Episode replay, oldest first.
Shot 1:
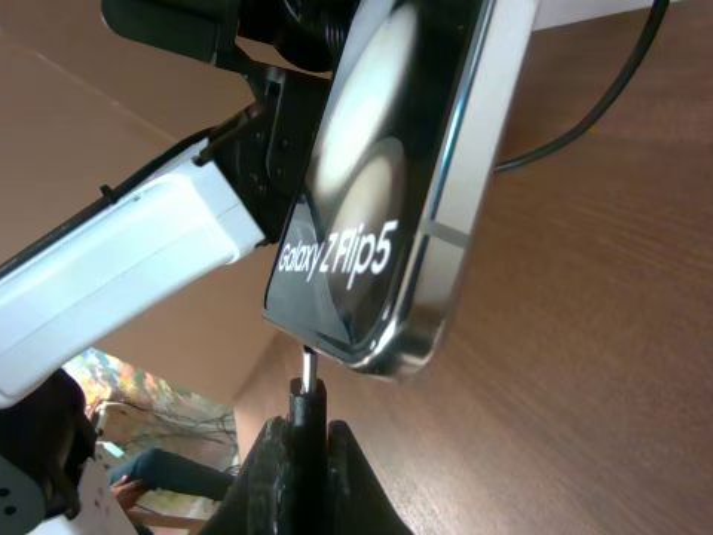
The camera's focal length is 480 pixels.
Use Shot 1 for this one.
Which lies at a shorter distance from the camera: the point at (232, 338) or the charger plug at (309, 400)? the charger plug at (309, 400)
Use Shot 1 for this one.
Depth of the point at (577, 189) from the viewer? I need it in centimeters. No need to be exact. 49 cm
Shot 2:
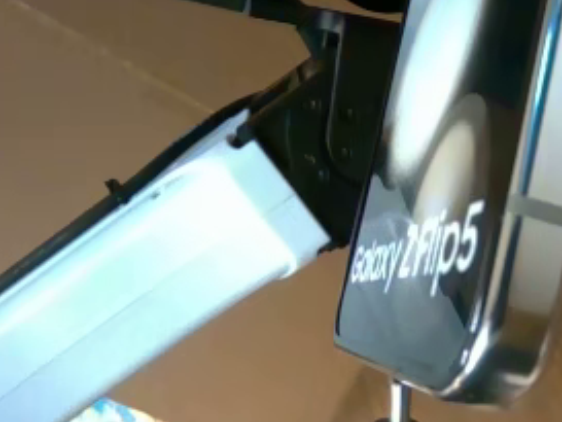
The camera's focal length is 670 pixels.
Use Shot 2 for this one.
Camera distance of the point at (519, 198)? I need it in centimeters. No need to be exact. 6 cm
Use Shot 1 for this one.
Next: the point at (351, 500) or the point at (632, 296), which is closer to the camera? the point at (351, 500)
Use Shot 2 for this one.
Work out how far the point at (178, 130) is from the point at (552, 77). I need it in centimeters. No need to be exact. 77 cm
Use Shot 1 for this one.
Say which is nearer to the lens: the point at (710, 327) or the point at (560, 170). the point at (710, 327)
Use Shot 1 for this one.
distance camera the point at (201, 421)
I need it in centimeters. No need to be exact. 197 cm
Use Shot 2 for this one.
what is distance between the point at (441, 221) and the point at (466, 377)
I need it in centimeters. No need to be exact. 2 cm
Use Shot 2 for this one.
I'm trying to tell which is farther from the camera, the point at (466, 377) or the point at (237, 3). the point at (237, 3)
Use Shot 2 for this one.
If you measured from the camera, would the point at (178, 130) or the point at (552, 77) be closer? the point at (552, 77)
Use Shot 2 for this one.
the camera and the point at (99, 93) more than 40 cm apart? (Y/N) Y
